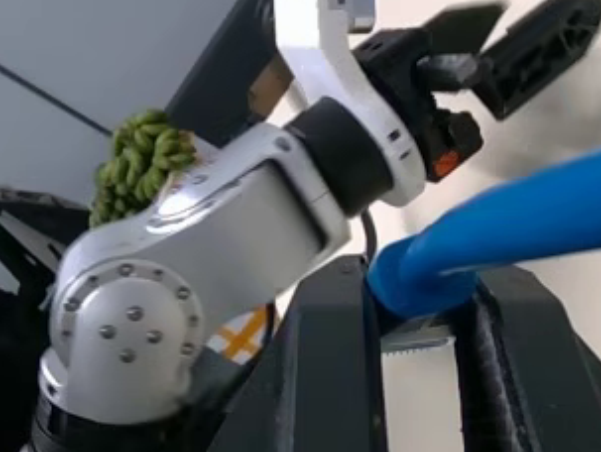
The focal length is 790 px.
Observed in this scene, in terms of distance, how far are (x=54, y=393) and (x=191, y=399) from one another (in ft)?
0.168

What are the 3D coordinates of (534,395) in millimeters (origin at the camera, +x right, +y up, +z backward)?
(20, -15, -67)

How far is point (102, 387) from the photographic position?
291 millimetres

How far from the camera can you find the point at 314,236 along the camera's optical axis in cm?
29.6

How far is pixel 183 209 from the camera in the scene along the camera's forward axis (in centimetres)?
29.1

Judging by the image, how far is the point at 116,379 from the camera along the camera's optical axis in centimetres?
29.0

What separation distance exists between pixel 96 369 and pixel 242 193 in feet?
0.274

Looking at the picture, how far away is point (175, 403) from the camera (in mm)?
304

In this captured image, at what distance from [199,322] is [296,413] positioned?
231 millimetres

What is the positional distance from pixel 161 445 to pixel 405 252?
0.839ft

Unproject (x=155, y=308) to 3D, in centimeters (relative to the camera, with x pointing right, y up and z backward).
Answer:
(-5.2, -2.9, -28.4)

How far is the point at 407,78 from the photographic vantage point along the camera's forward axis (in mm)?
298

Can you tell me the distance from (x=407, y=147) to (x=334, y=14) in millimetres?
56

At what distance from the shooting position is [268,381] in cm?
7.2

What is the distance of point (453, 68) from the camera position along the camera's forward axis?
0.959ft

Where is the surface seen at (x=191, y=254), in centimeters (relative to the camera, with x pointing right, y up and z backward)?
(-3.9, -1.0, -28.6)

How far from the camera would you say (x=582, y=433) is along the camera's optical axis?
0.064 metres
